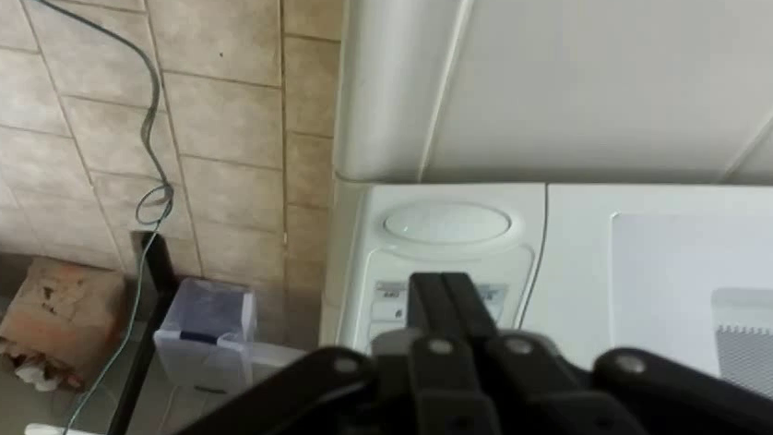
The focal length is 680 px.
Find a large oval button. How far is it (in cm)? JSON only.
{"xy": [433, 221], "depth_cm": 34.9}
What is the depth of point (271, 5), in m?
1.422
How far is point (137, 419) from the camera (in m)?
2.508
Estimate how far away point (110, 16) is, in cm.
153.7
